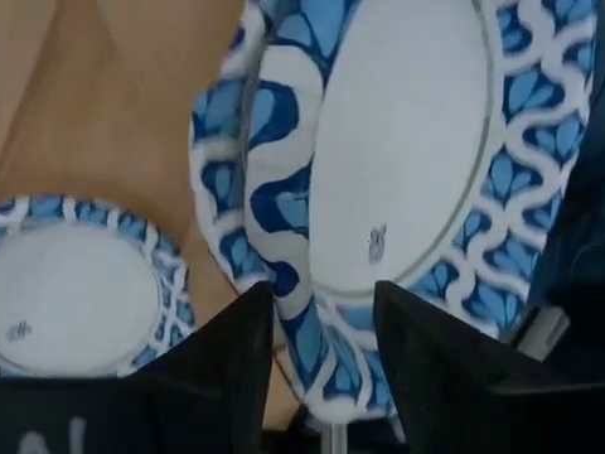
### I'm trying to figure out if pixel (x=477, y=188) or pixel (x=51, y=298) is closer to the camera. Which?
Pixel (x=477, y=188).

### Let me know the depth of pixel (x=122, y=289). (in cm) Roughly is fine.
32 centimeters.

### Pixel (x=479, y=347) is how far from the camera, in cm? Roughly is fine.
7 centimeters.

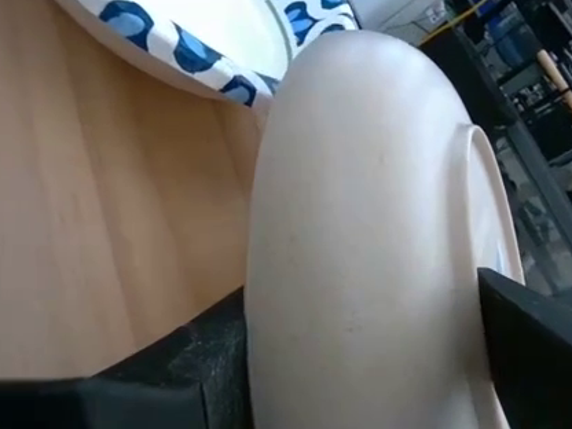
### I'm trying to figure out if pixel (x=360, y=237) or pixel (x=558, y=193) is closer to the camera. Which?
Pixel (x=360, y=237).

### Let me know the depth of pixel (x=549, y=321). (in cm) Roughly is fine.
7 centimeters.

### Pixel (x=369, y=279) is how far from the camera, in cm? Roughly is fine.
7 centimeters.

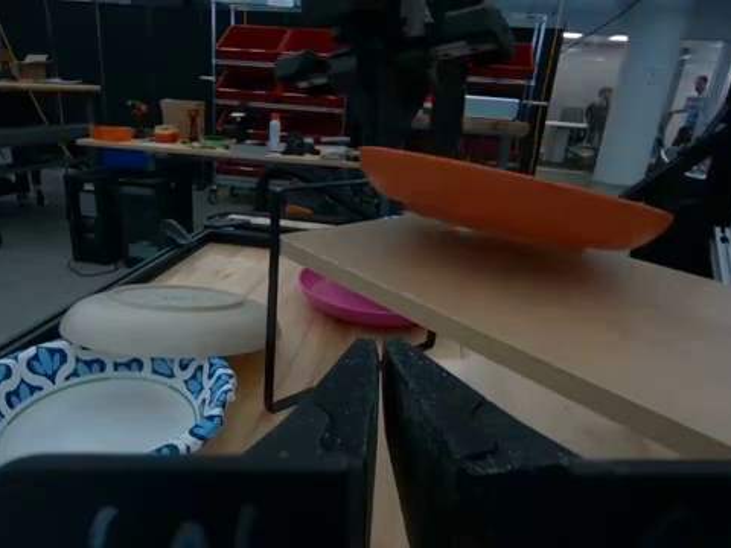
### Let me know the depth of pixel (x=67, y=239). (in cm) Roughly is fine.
376 centimeters.

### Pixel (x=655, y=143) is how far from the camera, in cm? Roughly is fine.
440 centimeters.

